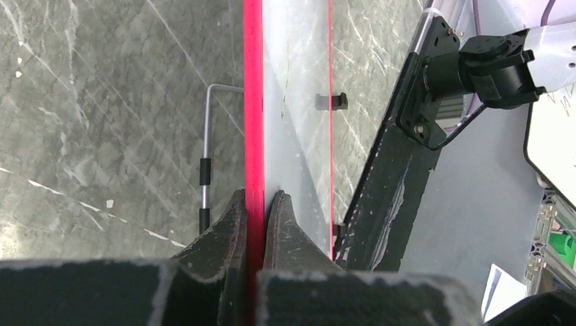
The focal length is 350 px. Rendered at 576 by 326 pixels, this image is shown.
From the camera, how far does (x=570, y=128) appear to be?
31.89 inches

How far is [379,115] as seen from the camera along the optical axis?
1.592 feet

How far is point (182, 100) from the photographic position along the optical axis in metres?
0.33

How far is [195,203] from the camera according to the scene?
1.122ft

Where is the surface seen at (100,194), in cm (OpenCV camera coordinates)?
(-16.0, 2.7, 29.5)

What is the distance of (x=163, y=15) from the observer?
32.3 centimetres

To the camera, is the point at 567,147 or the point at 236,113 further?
the point at 567,147

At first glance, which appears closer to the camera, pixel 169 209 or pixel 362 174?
pixel 169 209

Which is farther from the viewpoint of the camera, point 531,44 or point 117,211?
point 531,44

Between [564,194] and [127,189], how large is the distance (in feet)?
2.83

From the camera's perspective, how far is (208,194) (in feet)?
1.14

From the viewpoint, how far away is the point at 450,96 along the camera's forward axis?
0.51m

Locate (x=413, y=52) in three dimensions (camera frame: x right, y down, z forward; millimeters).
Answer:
(185, -163, 523)

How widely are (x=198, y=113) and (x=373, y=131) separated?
246mm

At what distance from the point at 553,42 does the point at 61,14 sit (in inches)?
19.10

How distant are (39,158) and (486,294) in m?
0.71

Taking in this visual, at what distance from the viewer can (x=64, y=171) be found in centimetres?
27.9

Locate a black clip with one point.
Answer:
(336,102)
